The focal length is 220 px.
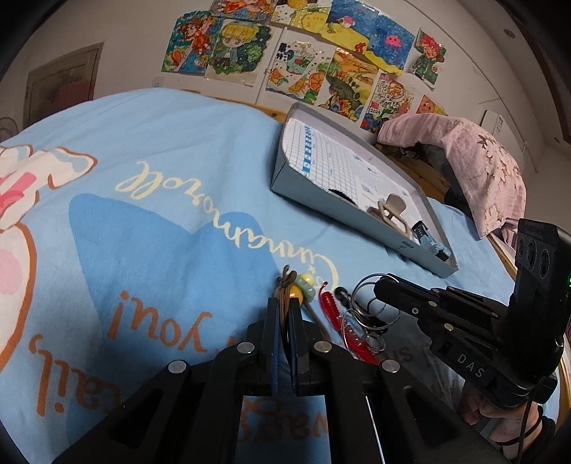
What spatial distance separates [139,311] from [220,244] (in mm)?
75

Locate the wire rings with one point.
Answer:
(367, 303)

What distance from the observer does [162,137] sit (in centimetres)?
16.7

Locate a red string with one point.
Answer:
(329, 308)

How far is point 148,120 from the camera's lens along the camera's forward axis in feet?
0.587

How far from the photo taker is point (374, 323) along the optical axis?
0.537 feet

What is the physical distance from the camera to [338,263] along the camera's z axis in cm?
20.1

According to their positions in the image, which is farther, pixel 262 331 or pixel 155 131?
pixel 155 131

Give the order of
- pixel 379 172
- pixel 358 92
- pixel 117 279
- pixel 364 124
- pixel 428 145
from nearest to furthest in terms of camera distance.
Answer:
pixel 117 279 < pixel 379 172 < pixel 428 145 < pixel 358 92 < pixel 364 124

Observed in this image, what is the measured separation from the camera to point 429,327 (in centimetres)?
11.0

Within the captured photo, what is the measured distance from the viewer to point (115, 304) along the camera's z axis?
0.072 meters

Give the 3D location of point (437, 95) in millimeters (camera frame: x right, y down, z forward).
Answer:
(949, -946, 842)

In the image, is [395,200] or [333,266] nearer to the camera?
[333,266]

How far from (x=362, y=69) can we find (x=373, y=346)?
4.062ft

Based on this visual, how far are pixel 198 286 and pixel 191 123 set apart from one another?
0.192 meters

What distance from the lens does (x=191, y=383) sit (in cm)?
6.2

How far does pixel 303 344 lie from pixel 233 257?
0.084 meters

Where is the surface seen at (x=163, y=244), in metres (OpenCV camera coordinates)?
(-0.063, -0.002, 0.105)

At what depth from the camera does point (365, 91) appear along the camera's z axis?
880 mm
